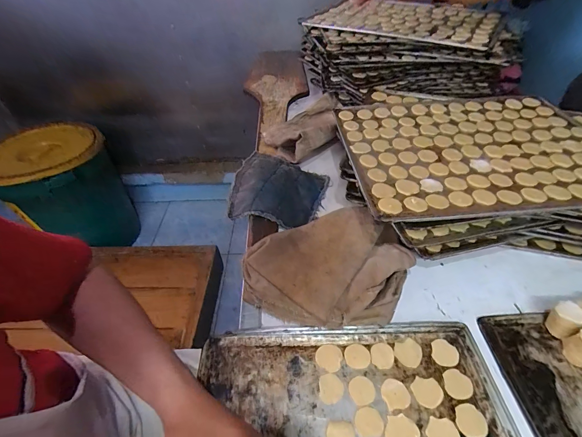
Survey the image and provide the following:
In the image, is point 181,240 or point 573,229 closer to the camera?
point 573,229

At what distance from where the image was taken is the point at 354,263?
17.16 inches

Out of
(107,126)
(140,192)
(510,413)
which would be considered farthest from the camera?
(140,192)

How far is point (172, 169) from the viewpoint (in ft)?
4.795

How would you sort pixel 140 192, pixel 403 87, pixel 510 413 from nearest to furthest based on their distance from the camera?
1. pixel 510 413
2. pixel 403 87
3. pixel 140 192

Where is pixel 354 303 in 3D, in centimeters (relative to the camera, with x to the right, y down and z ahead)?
(8.5, 11.4, 39.3)

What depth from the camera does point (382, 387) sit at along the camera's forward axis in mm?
343

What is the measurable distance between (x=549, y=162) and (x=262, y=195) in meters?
0.487

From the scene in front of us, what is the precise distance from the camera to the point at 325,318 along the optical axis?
0.387 m

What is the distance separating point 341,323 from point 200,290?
0.845 meters

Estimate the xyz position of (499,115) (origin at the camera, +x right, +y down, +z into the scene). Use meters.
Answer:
(0.421, -0.208, 0.593)

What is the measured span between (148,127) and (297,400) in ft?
4.700

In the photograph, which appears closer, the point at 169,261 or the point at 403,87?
the point at 403,87

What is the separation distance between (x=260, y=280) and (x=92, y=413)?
0.232 m

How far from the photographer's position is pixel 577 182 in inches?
17.49

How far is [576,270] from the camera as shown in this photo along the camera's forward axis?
46.4cm

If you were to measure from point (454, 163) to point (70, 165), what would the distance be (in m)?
1.194

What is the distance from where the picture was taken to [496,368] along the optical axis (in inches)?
14.28

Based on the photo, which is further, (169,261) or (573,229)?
(169,261)

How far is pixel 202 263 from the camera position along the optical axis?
121.5 cm

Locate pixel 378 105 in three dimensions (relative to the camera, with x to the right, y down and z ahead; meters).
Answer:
(0.187, -0.240, 0.625)

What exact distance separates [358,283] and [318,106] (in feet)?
1.569

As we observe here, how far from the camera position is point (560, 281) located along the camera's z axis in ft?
1.479
